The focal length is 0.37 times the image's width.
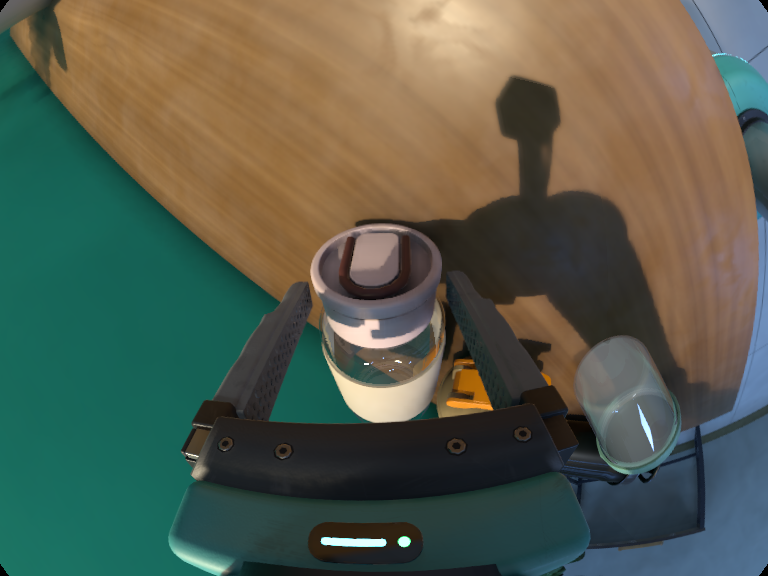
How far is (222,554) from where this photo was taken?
2.8 cm

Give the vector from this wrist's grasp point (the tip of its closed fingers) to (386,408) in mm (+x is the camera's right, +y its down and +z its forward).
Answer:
(5, 85, 22)

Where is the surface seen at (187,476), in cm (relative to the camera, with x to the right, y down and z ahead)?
(-17.1, 16.4, 16.7)

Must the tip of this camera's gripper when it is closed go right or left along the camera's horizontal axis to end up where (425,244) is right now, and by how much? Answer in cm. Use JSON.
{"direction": "right", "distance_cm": 2.7}

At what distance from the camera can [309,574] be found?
0.92 inches

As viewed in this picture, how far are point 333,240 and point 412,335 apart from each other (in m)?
0.071

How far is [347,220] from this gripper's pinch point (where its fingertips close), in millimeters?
58

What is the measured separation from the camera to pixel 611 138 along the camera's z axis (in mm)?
98

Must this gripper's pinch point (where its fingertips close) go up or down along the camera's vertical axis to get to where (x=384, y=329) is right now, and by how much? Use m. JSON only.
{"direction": "down", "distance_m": 0.020}

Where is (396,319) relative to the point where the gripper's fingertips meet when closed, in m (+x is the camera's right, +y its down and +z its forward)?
(0.010, 0.014, -0.032)

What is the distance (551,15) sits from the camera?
0.069 m

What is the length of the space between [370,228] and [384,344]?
71 mm

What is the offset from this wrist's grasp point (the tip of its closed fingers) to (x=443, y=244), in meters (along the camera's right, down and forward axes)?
(0.043, -0.029, 0.014)

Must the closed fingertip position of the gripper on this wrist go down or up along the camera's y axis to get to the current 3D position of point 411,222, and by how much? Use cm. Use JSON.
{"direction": "up", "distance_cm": 4.3}

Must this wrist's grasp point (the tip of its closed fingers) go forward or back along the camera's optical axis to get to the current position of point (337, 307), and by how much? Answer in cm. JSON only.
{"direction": "back", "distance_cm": 3.6}

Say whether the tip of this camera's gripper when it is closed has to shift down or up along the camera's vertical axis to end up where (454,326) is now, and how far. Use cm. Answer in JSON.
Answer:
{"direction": "down", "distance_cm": 3.2}

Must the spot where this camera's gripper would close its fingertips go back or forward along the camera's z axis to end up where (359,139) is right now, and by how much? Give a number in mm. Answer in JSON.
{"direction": "back", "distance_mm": 20}

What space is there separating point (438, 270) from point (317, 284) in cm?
6.1

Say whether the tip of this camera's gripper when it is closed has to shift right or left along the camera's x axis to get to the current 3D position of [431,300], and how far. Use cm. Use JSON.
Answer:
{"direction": "right", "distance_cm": 2.9}

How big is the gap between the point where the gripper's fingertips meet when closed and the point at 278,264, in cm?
12.9
